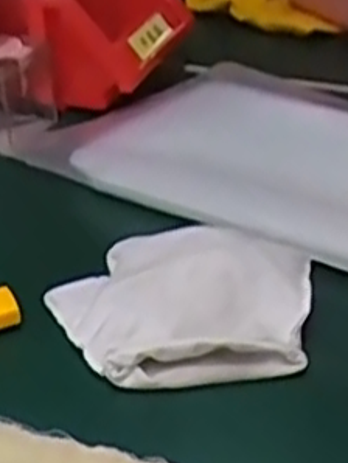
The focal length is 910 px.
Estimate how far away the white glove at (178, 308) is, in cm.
40.7
